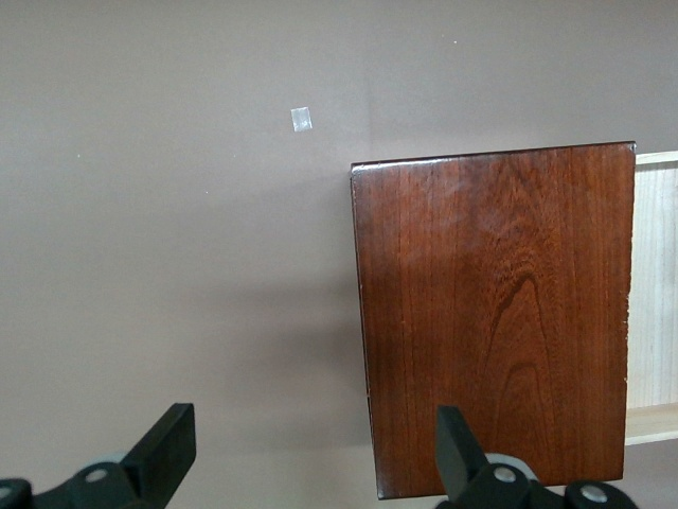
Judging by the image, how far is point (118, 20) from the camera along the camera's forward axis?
0.531 meters

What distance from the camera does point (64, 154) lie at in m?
0.559

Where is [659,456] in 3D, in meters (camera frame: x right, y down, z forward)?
(0.501, 0.311, 0.644)

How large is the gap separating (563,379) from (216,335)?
45.2 cm

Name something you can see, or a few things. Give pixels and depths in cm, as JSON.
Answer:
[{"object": "box", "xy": [497, 319], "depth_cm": 38.9}]

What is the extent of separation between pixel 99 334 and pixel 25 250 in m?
0.155

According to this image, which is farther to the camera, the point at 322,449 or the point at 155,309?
the point at 322,449

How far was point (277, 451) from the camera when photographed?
0.639 metres

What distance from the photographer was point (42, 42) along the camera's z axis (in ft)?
1.754

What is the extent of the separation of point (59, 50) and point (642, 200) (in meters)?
0.747

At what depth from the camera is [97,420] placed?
2.055 ft

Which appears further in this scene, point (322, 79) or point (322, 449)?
point (322, 449)

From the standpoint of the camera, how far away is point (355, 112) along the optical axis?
0.555 metres

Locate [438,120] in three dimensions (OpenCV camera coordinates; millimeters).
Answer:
(130, -189, 558)

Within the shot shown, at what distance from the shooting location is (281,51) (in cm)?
54.0

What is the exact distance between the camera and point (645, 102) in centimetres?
55.6

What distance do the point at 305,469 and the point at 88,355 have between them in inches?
14.72

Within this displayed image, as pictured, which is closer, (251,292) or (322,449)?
(251,292)
